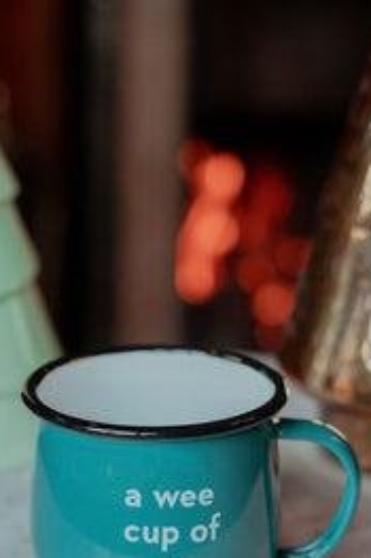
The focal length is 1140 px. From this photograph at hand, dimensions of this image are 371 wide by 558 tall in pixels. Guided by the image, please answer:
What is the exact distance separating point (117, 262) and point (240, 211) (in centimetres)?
37

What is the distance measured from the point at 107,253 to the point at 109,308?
10 cm

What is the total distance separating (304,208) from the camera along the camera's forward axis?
2398mm

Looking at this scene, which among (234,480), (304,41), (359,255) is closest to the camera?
(234,480)

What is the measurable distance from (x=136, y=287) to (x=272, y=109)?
496 mm

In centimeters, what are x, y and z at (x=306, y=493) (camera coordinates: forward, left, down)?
(62, -7, 12)

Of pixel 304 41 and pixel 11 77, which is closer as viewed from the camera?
pixel 11 77

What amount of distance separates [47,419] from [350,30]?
202 centimetres

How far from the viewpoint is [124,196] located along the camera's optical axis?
1998 mm

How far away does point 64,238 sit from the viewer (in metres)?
1.92

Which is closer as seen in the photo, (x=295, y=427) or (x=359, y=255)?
(x=295, y=427)

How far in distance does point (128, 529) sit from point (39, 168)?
141 centimetres

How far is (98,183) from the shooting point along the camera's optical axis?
1.93m

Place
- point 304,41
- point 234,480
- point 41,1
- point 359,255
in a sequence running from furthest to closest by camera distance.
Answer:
point 304,41 → point 41,1 → point 359,255 → point 234,480

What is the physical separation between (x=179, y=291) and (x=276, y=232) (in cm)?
31

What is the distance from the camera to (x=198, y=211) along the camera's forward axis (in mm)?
2202

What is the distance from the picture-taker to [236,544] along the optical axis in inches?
19.0

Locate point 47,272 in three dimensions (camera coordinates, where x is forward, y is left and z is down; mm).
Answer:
(1902, 231, -11)

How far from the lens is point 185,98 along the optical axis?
6.86 feet

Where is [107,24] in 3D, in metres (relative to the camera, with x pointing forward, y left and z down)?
(1.87, 0.13, -0.42)

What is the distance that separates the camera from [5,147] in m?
1.80

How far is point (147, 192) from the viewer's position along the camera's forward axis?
2.04 metres

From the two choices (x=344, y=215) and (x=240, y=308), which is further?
(x=240, y=308)
